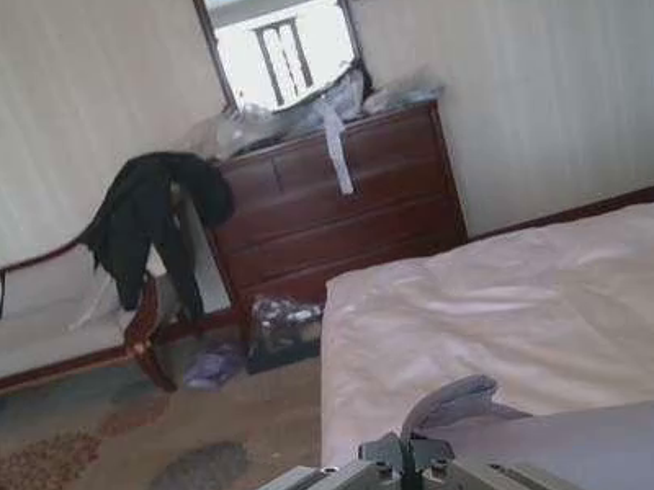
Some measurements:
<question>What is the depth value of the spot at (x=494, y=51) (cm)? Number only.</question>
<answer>330.6</answer>
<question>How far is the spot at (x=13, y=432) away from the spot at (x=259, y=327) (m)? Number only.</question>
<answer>1.213</answer>
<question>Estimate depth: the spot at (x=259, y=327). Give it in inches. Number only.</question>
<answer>117.4</answer>
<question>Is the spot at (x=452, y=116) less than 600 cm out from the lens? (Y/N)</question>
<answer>Y</answer>
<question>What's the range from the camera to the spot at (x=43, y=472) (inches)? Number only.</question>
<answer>97.6</answer>
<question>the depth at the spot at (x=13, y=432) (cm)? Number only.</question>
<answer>294.6</answer>
